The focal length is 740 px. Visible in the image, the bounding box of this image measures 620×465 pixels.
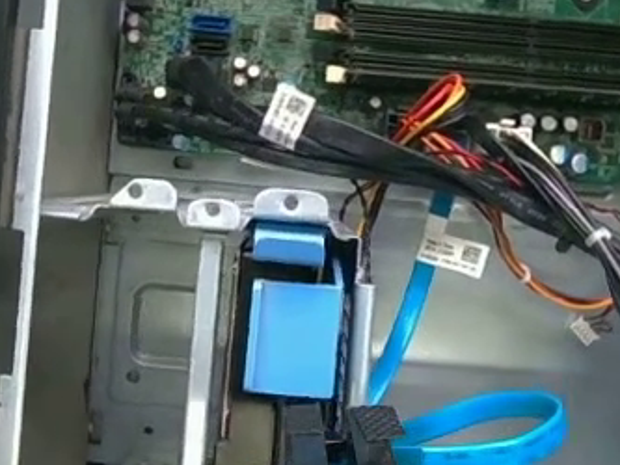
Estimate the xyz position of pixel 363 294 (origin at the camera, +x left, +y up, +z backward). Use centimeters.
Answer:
(-1.3, -1.5, -18.5)

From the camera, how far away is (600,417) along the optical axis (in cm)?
34.1

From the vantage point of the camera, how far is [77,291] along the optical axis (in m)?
0.291

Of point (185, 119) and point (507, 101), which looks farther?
point (507, 101)

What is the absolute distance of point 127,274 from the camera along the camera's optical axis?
1.072 feet

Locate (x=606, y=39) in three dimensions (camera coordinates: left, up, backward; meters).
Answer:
(-0.123, 0.080, -0.304)

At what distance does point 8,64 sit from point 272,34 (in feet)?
0.551

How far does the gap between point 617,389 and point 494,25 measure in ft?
0.561

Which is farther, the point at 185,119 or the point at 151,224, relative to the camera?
the point at 151,224

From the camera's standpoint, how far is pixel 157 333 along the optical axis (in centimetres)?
32.9

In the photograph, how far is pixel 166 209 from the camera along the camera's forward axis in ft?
0.563

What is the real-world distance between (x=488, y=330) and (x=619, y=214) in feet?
0.255

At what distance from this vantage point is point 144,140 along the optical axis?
1.004ft

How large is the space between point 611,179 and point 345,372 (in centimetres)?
18.6

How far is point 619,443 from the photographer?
0.342m

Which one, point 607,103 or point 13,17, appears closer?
point 13,17

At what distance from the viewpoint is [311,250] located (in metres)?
0.172
